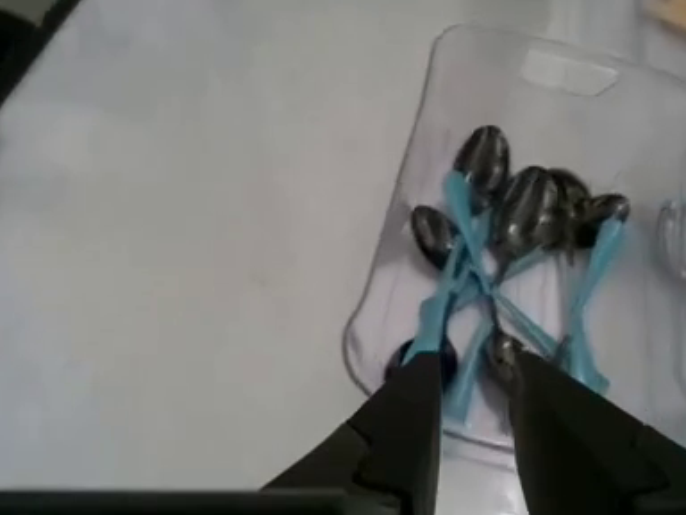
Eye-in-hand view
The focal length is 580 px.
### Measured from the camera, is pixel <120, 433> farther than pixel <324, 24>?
No

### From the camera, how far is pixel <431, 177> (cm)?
44.8

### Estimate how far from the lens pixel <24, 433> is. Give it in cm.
35.6

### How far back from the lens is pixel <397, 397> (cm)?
8.2

